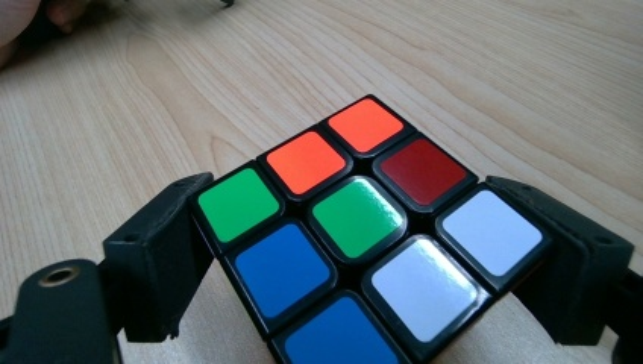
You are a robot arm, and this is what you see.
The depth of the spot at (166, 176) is 0.151 meters.
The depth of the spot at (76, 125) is 0.175 meters.
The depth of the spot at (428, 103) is 0.166 meters.
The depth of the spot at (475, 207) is 0.071 meters.
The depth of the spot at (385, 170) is 0.077 meters.
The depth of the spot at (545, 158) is 0.142 meters.
